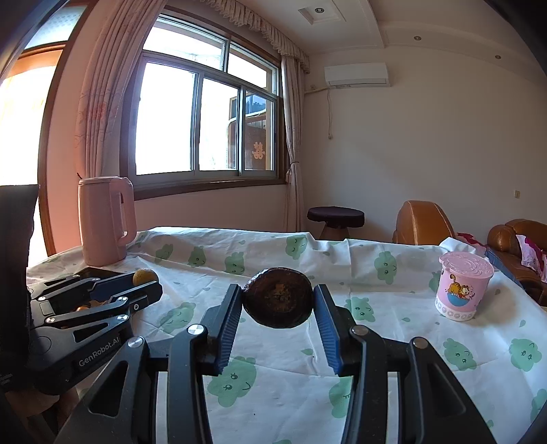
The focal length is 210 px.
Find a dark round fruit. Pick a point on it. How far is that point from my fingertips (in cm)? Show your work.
Where the fingertips would meet: pixel (277, 292), depth ≈ 12.9 cm
Dark round fruit: pixel (278, 298), depth ≈ 11.3 cm
Forward = object depth - fingertip depth = 11.3 - 12.9 = -1.6 cm
Right of the fingertips ≈ 0.0 cm
Down from the fingertips ≈ -0.1 cm
Distance = √(forward² + right² + down²) = √((-1.6)² + 0.0² + (-0.1)²) = 1.6 cm
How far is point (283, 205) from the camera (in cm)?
242.6
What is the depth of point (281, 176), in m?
2.361
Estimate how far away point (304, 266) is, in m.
0.369
